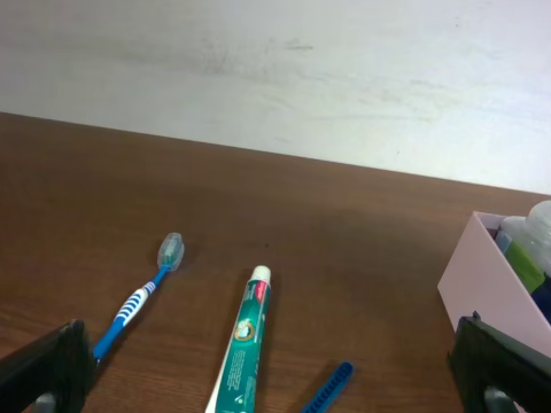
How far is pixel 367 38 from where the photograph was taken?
0.526 meters

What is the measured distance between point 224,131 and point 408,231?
1.089 ft

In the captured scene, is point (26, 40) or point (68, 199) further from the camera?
point (26, 40)

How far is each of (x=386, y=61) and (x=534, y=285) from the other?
1.249ft

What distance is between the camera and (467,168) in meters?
0.608

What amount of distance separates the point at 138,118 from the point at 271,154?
0.760 feet

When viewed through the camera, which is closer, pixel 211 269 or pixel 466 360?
pixel 466 360

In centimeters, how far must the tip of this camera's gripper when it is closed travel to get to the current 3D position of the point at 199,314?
23.4

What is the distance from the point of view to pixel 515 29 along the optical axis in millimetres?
500

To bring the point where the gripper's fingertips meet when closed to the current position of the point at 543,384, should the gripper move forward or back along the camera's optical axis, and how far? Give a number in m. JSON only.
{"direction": "back", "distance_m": 0.031}

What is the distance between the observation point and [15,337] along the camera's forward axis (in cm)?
27.1

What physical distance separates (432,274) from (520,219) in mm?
121

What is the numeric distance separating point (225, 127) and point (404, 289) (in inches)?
15.23

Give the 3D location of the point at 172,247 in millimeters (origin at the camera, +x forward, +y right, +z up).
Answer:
(352, -97, -38)

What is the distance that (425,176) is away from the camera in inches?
24.47

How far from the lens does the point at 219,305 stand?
32.5 cm

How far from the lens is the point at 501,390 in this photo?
76 mm

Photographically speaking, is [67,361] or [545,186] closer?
[67,361]

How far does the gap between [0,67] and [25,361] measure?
715mm

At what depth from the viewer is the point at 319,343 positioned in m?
0.303

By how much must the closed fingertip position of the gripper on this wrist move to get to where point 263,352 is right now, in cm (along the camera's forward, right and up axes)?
(19.3, -0.9, -8.0)

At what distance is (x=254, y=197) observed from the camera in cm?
49.3

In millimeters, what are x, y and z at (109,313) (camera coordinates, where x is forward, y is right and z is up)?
(302, -135, -87)

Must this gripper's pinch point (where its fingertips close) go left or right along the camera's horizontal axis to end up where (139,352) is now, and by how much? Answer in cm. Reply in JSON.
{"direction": "left", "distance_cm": 10.0}

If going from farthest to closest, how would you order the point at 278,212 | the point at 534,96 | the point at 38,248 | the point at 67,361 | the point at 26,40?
the point at 26,40 > the point at 534,96 > the point at 278,212 > the point at 38,248 > the point at 67,361

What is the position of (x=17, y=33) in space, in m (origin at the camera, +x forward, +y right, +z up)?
(0.573, -0.400, 0.268)

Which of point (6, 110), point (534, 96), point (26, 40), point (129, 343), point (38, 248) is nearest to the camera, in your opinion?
point (129, 343)
